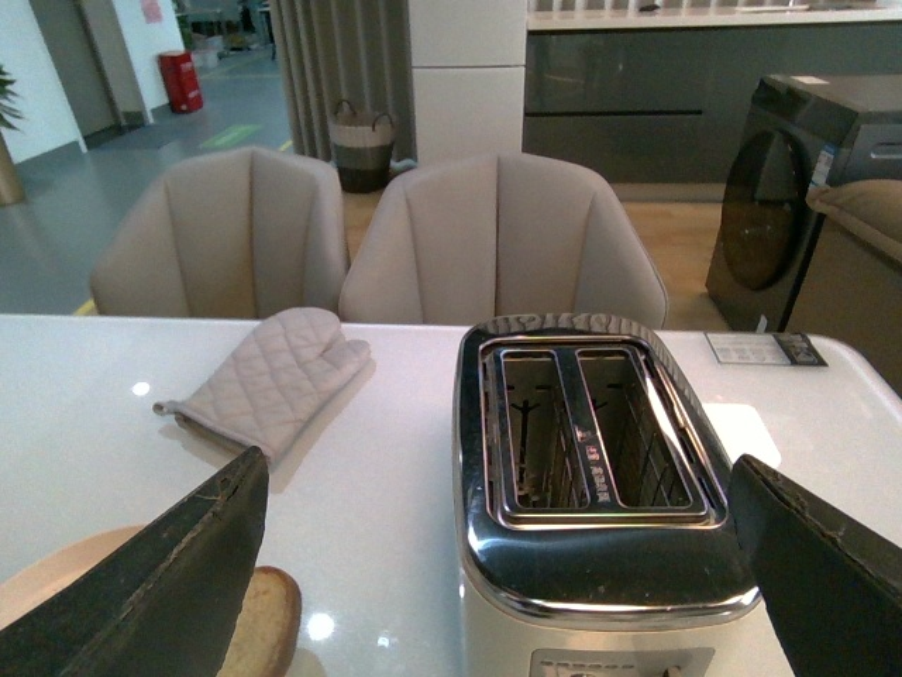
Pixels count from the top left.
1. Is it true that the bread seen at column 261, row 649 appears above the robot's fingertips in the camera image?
No.
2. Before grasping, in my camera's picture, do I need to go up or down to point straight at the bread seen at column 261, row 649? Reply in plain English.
From the wrist cam's viewpoint, getting the tool on the bread seen at column 261, row 649 means going down.
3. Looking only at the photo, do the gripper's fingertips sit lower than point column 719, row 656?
No.
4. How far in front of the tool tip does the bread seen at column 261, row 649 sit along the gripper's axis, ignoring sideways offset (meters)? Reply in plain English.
To be level with the bread seen at column 261, row 649, the gripper must still advance 0.135m.
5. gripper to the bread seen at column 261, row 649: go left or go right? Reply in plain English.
The side of the gripper that the bread seen at column 261, row 649 is on is the left.
